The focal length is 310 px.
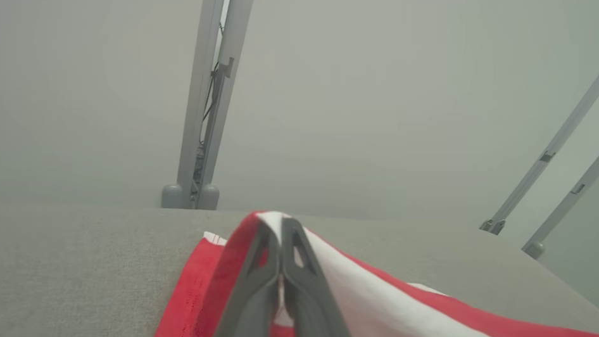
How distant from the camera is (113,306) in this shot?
0.212m

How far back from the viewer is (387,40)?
24.35 inches

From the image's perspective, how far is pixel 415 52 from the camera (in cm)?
65.3

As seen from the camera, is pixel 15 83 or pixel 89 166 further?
pixel 89 166

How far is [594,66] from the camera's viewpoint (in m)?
0.851

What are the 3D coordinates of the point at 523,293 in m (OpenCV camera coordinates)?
(0.320, 0.179, 0.445)

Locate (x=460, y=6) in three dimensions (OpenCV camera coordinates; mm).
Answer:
(313, -318, 633)

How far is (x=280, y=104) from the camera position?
2.010 ft

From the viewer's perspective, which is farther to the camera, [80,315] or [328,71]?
[328,71]

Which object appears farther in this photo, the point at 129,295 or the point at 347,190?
the point at 347,190

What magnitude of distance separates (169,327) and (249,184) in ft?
1.571

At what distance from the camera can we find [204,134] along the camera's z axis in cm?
59.2

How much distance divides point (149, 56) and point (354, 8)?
35.6cm

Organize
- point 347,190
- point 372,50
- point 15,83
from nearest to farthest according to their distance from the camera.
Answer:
point 15,83 < point 372,50 < point 347,190

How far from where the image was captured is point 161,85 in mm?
507

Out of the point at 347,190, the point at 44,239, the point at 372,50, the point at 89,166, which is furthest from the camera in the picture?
the point at 347,190

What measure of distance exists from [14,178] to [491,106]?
1.020 m

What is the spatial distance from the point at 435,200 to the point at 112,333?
2.932ft

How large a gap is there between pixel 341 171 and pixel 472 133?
36.7cm

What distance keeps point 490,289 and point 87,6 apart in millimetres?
668

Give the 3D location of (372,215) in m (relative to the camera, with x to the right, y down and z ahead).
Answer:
(0.198, 0.131, 0.865)

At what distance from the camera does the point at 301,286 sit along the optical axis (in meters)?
0.076

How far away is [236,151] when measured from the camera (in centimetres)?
63.1
